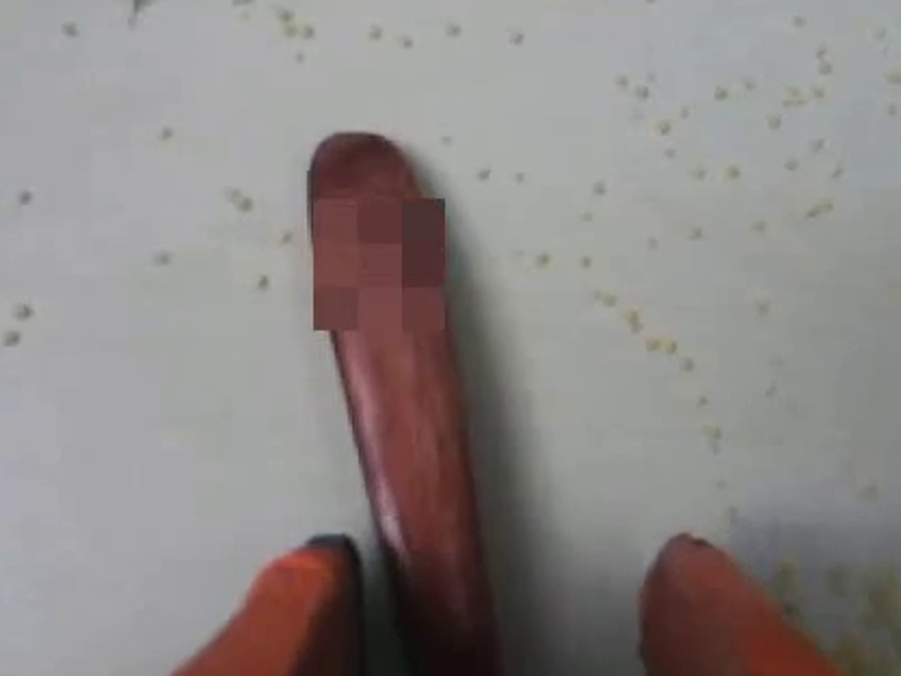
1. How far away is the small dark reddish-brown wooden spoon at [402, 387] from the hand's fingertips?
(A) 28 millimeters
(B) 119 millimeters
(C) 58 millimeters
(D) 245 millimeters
(A)
